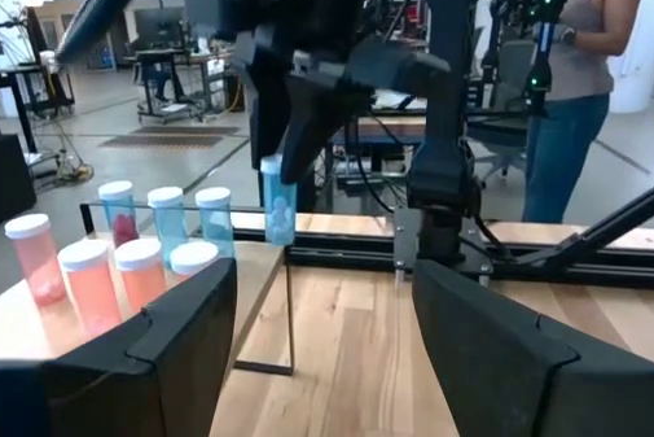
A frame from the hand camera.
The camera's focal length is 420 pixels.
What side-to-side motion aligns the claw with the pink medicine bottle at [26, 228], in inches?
Around 7.6 inches to the left.
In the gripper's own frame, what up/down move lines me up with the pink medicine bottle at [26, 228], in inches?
It's 2.2 inches down.
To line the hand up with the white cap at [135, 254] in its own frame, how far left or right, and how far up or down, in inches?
It's 4.0 inches to the left and 2.0 inches down in the gripper's frame.
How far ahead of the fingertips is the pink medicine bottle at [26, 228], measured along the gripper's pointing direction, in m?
Looks like 0.164 metres.
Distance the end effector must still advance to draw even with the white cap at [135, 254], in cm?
11.8 centimetres in the pointing direction.
